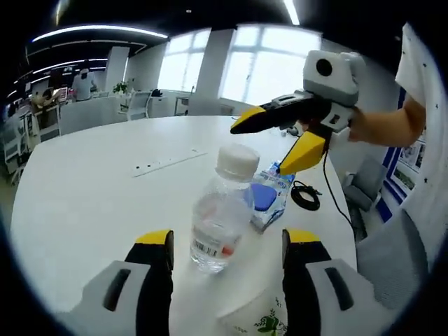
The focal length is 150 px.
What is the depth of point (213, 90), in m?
2.75
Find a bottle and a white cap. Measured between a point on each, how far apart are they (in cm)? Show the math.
Bottle: pixel (222, 213), depth ≈ 11.5 cm
White cap: pixel (236, 164), depth ≈ 10.4 cm
Gap in the image plane ≈ 4.0 cm
Depth gap = 11.5 − 10.4 = 1.1 cm
Total distance = √(gap in the image plane² + depth gap²) = √(4.0² + 1.1²) = 4.1 cm
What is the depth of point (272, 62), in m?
2.06
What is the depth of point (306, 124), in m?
0.19
